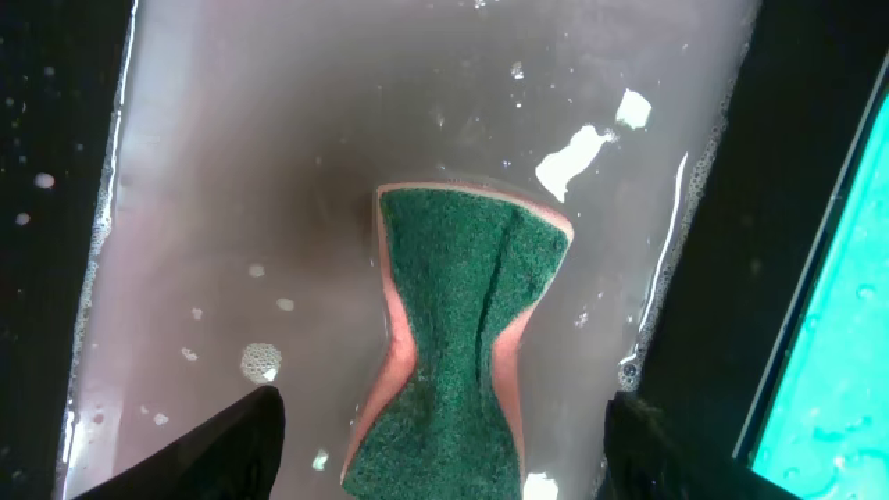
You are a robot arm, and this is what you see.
To point directly at the sponge, which way does the arm need to shift in the wrist camera view, upward or downward?
up
what is distance of the sponge to the camera
Use cm. Round it. Digits only.
11
